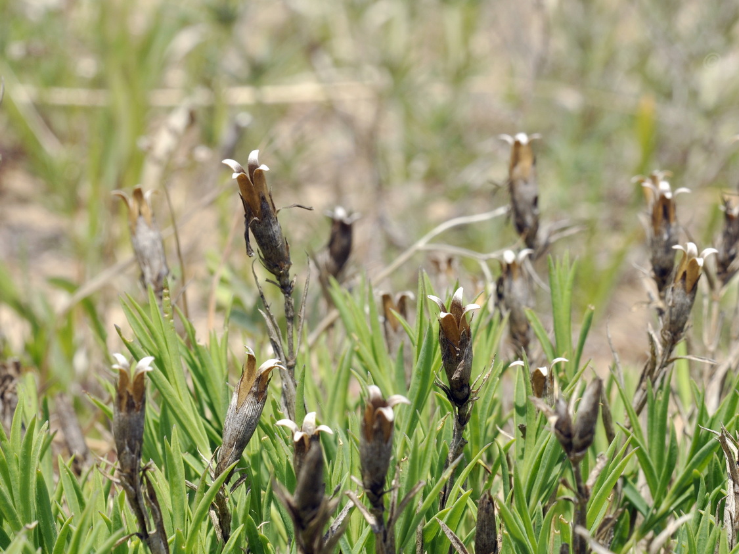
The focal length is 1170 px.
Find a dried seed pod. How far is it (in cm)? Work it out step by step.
Position in the image: (262, 220)
Opposite edges: (249, 154), (286, 294)
Span in pixels = sqrt((286 - 249)^2 + (294 - 154)^2) = 145 px
Real span ≈ 2.4 cm
Distance from the camera = focal length * real span / span in pixels = 1170 * 2.4 / 145 = 19.4 cm
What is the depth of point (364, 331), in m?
0.234
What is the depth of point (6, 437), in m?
0.198
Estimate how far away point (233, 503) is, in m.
0.194
